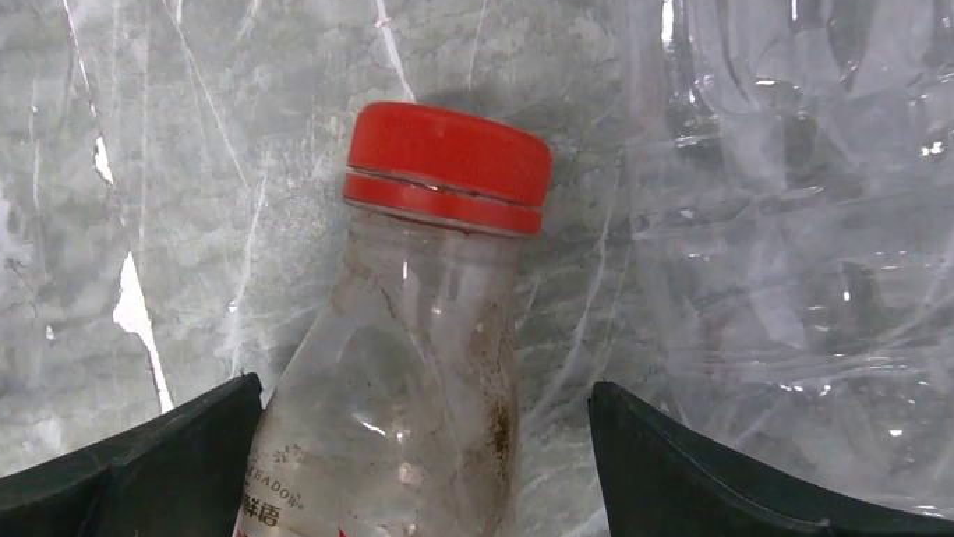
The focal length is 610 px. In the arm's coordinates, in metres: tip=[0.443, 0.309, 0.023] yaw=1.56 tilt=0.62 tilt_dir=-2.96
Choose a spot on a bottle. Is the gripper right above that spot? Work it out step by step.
Bottle: pixel (375, 520)
Going straight down, the gripper lands at: (422, 391)
Error right in the image ≈ -0.003 m
Error up in the image ≈ -0.013 m
Image right, in the arm's axes = (cos(yaw), sin(yaw)) = (cos(1.56), sin(1.56)) = (0.011, 1.000)
Image up, in the arm's axes = (-sin(yaw), cos(yaw)) = (-1.000, 0.011)
Move = error right × image right + error up × image up = -0.003 × (0.011, 1.000) + (-0.013) × (-1.000, 0.011) = (0.013, -0.003) m
New position = tip + move = (0.443, 0.309) + (0.013, -0.003) = (0.456, 0.306) m
Length of the move = √(0.013² + (-0.003)²) = 0.013 m
Lined up (within 0.02 m)? 0.013 < 0.02, so yes
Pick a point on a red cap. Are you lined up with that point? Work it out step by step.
Red cap: pixel (445, 165)
Going straight down, the gripper lands at: (422, 391)
Error right in the image ≈ 0.009 m
Error up in the image ≈ 0.055 m
Image right, in the arm's axes = (cos(yaw), sin(yaw)) = (cos(1.56), sin(1.56)) = (0.011, 1.000)
Image up, in the arm's axes = (-sin(yaw), cos(yaw)) = (-1.000, 0.011)
Move = error right × image right + error up × image up = 0.009 × (0.011, 1.000) + 0.055 × (-1.000, 0.011) = (-0.055, 0.010) m
New position = tip + move = (0.443, 0.309) + (-0.055, 0.010) = (0.388, 0.319) m
Length of the move = √((-0.055)² + 0.010²) = 0.056 m
Lined up (within 0.02 m)? 0.056 ≥ 0.02, so no
